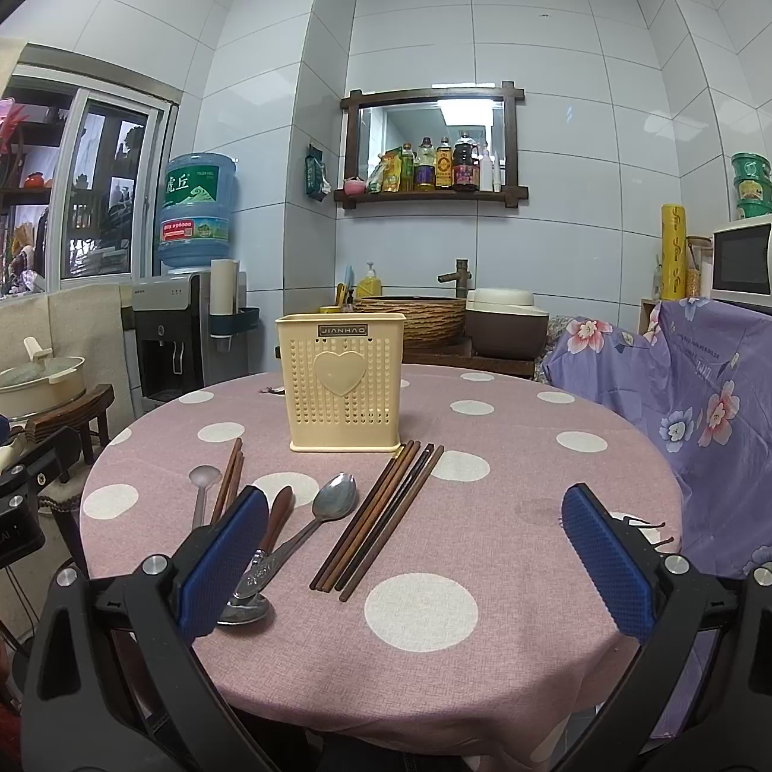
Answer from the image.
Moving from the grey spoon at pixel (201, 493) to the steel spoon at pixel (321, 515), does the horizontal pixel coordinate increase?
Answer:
yes
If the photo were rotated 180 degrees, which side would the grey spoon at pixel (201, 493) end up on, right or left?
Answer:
right
